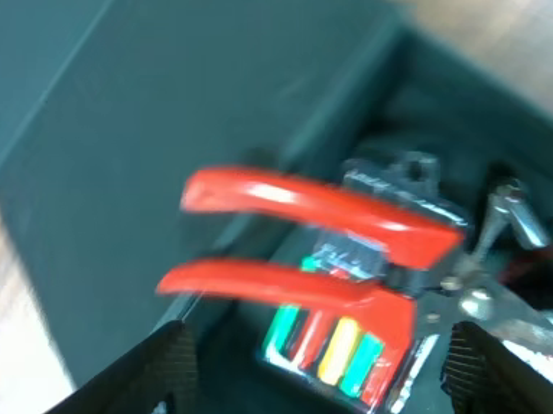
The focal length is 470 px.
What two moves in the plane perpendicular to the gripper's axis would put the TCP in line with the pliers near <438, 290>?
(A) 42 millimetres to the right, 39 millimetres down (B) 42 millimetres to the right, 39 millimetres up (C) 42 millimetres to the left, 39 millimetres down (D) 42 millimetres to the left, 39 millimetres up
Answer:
A
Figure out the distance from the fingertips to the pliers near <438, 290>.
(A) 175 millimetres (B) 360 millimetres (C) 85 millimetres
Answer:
C
